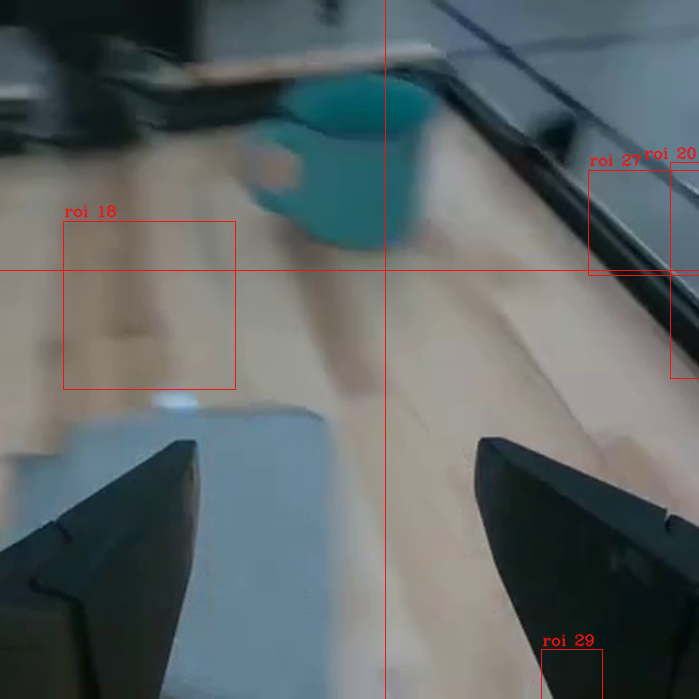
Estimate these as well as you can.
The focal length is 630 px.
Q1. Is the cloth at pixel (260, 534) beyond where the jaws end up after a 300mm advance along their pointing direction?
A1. No.

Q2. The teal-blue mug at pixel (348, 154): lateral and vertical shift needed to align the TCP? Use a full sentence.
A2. To line the gripper up with the teal-blue mug at pixel (348, 154), it should move 36mm right and 32mm up.

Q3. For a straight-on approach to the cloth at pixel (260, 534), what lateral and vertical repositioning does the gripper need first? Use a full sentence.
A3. The in-plane displacement between the gripper axis and the cloth at pixel (260, 534) amounts to 19mm left and 128mm down.

